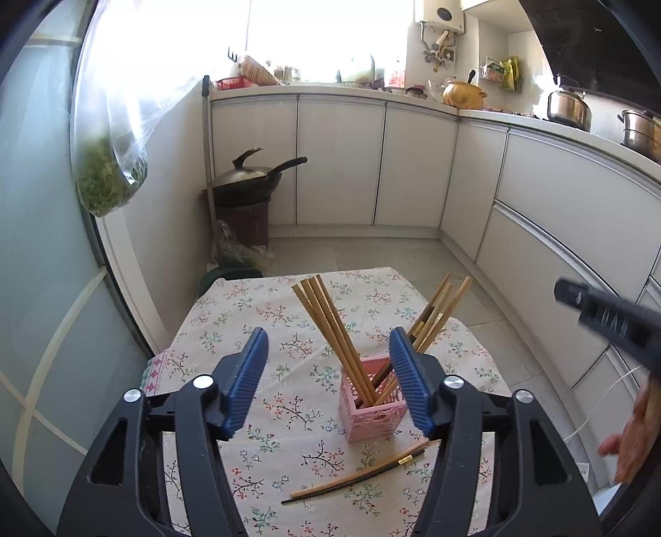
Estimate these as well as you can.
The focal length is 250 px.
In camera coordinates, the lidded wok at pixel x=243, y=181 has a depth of 81.3 centimetres.
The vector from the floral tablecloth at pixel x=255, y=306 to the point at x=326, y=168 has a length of 84.3 centimetres.
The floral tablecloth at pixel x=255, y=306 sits 49.1 centimetres from the camera.
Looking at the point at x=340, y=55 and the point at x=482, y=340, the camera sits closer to the point at x=482, y=340.
